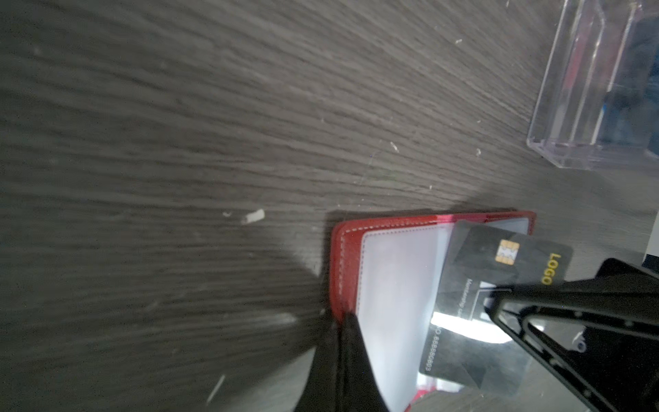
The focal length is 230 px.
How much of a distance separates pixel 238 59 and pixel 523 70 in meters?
0.159

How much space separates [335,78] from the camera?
80mm

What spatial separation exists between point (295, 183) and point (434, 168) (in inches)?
2.72

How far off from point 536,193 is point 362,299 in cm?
15.9

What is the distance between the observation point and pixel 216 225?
0.070 metres

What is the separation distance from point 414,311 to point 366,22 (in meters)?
0.119

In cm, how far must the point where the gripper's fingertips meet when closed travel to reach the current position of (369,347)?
2.3

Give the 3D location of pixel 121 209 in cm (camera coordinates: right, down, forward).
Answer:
(-5.5, 0.3, 5.9)

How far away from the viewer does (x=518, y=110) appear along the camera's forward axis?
0.455ft

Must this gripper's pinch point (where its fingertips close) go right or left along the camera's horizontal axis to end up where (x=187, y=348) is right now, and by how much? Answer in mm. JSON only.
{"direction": "left", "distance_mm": 46}

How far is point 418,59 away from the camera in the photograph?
0.095m

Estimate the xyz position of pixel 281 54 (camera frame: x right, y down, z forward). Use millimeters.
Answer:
(-16, -41, 71)

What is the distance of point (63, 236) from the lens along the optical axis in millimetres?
54

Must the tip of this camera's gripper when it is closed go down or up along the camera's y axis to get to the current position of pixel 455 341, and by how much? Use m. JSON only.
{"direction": "down", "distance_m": 0.019}

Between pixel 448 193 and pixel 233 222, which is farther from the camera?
pixel 448 193

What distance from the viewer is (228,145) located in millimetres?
68

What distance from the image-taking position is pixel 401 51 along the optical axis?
0.091 meters

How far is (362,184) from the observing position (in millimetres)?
93

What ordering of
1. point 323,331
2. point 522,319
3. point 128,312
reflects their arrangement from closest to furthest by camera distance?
point 128,312, point 323,331, point 522,319

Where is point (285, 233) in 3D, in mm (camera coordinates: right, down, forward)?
(-18, 12, 81)

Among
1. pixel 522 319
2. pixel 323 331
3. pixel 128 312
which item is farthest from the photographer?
pixel 522 319

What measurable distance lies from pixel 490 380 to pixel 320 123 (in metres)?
0.146

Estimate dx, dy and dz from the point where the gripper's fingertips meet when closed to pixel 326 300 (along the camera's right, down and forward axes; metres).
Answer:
(-0.003, -0.011, 0.001)

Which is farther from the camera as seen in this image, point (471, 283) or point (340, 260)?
point (471, 283)

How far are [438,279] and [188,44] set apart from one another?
13.4 centimetres

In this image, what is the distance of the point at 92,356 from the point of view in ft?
0.200

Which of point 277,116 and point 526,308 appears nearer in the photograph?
point 277,116
